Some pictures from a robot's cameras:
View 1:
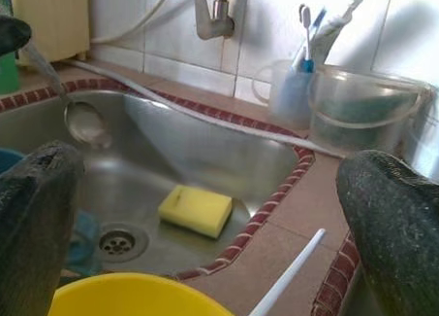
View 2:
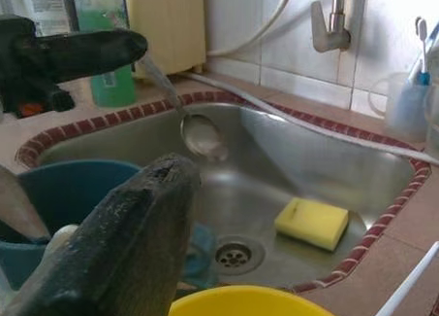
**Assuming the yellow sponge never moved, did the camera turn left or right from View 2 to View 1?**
Right.

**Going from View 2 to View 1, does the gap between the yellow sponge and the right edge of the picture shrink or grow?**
Grow.

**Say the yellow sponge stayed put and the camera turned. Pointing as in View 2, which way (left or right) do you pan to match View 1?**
Right.

